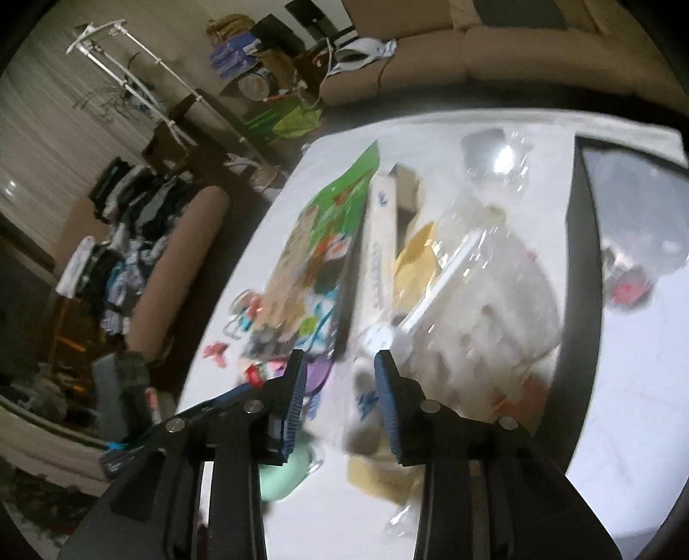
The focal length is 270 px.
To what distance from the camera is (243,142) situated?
1.149 metres

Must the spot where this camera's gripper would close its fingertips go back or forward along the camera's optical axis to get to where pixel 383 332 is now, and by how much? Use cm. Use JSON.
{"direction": "forward", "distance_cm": 2.8}

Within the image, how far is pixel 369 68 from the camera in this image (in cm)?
74.1

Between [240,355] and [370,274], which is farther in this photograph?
[240,355]

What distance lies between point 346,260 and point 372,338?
0.090 metres

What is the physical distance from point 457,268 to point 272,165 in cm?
128.4

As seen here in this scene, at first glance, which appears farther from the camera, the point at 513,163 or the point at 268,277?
the point at 268,277

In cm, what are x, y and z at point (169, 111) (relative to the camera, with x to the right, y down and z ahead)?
(-78.4, -81.8, 84.9)

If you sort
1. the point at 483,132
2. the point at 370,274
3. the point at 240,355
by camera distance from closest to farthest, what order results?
the point at 370,274 → the point at 483,132 → the point at 240,355

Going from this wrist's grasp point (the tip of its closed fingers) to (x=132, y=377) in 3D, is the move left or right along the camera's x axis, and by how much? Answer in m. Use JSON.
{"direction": "left", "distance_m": 0.187}

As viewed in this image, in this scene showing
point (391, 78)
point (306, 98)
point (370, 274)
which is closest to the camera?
point (370, 274)

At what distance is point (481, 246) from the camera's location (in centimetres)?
16.7

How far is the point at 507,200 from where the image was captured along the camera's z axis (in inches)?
10.44

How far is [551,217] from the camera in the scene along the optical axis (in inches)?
8.86

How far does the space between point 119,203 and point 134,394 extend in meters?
0.993

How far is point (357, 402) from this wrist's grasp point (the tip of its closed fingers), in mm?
57

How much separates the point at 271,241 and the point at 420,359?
38.6cm

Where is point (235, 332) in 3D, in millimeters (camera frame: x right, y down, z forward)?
(-174, 76, 425)

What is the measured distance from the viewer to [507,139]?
25.7cm

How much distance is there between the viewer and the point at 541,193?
0.241 meters

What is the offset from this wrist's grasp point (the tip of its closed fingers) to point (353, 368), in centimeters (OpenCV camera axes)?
(0.9, 1.9, 4.9)

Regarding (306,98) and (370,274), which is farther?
(306,98)

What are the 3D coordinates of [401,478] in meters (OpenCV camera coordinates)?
(0.043, 0.130, 0.144)

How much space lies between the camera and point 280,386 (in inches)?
3.61

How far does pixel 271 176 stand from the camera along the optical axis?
1170 mm

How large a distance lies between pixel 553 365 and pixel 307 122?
1366mm

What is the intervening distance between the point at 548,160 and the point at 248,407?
0.415 meters
